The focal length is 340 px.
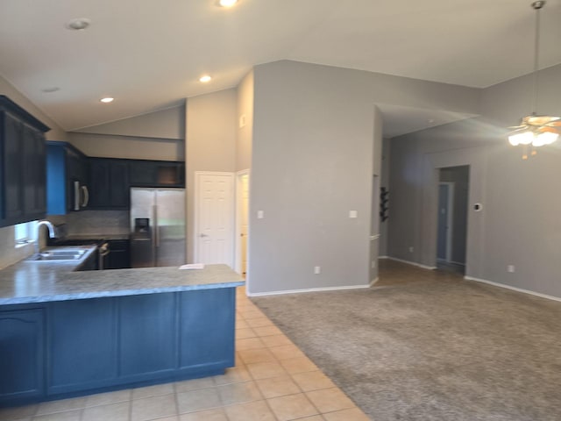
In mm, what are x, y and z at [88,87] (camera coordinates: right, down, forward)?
(-2239, -1433, 4008)

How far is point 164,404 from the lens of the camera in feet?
7.99

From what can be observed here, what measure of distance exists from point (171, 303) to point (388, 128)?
21.0ft

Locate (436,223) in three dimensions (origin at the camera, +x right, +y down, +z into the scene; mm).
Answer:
(3415, 277, 7516)

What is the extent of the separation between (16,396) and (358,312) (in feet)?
11.7

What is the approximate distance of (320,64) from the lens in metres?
5.35

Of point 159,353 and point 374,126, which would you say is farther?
point 374,126

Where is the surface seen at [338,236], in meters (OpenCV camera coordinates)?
(0.94, 0.42, 5.56)

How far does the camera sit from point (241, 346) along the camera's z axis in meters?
3.42

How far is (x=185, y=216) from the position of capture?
19.8 ft

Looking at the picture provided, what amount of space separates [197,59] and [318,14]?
1476 mm

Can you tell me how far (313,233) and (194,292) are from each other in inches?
117

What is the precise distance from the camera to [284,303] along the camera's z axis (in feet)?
15.9

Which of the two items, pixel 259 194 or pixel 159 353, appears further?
pixel 259 194

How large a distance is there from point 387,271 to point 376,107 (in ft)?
11.0

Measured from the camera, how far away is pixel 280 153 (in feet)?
17.2

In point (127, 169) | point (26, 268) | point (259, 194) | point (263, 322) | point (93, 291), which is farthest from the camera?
point (127, 169)

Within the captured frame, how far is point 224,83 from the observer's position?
18.8ft

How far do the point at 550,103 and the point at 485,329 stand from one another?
378 centimetres

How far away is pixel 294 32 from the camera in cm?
418

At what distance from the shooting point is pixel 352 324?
161 inches

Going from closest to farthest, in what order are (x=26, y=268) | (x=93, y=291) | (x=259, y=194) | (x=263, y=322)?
(x=93, y=291) < (x=26, y=268) < (x=263, y=322) < (x=259, y=194)
